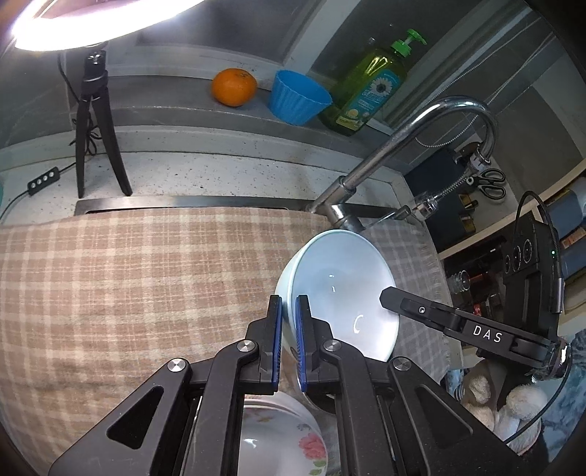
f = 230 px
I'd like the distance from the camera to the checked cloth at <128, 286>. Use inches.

Roughly 7.8 in.

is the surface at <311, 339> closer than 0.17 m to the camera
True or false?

True.

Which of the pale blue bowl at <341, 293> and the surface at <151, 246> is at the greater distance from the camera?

Looks like the surface at <151, 246>.

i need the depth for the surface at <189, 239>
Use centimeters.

Around 25.7 cm.

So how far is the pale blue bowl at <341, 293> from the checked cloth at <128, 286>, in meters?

Somewhere around 0.220 m.

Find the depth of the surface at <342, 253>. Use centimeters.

Its depth is about 16.9 cm.

